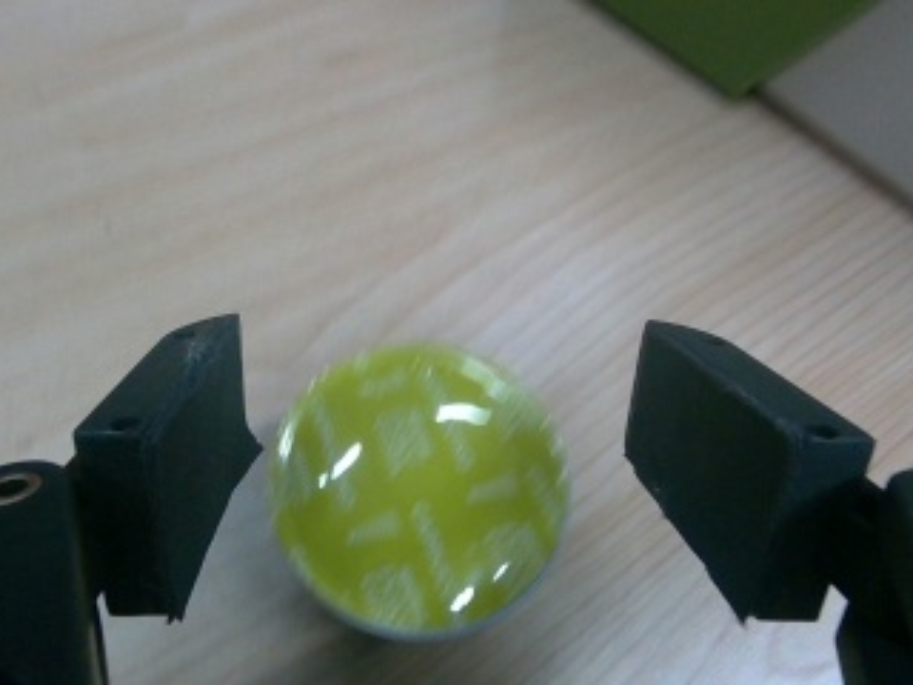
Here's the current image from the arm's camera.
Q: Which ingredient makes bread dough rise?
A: Yeast
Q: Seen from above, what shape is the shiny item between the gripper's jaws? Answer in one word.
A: Round
Q: Can you estimate how wide the yellow-green capsule at x=417, y=483 actually is? I need it in cm. Answer in JSON.
A: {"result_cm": 5.1}
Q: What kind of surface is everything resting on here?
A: A light wood-grain surface
Q: Guess how far the yellow-green capsule at x=417, y=483 is from the lens. I need it in cm. Answer in JSON.
A: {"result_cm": 10.8}
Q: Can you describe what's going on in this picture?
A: Two dark gripper fingers are open on either side of a shiny, round yellow-green object with a pale pattern on it. It sits on a pale wood-grain surface, and part of something green and something grey shows in the top right corner.
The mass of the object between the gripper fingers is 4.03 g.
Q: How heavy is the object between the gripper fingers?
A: The object between the gripper fingers has a mass of 4.03 g.
